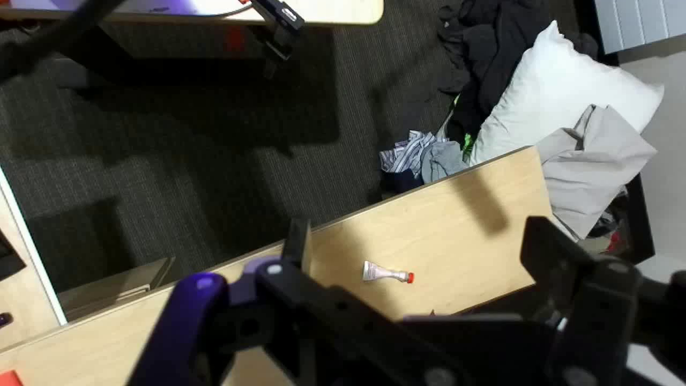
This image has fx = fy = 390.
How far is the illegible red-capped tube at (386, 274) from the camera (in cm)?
62.3
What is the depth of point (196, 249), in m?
1.328
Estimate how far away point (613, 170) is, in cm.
92.5
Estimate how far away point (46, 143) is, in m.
1.179
